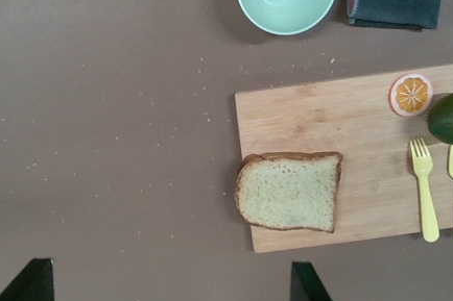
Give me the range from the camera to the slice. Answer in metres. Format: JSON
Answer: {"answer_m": 0.553}
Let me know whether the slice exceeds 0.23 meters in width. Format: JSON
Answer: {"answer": false}
